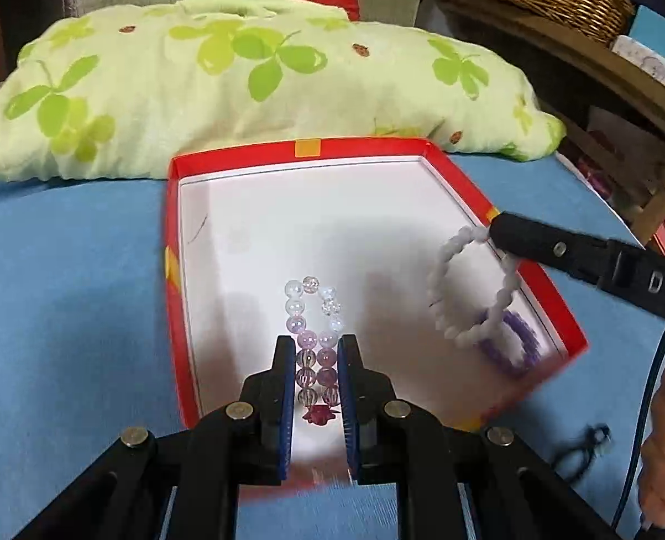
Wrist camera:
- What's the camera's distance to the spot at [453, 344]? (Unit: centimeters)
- The camera is 21.5 centimeters from the spot at [453, 344].
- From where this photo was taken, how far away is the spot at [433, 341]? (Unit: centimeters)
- About 21.4 centimeters.
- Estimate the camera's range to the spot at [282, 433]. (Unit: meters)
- 0.077 meters.
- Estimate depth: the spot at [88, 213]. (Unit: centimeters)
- Estimated at 24.3 centimeters.
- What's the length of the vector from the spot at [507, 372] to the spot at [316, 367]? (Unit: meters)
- The distance is about 0.155 meters.
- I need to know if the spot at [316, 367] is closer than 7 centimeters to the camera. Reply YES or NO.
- NO
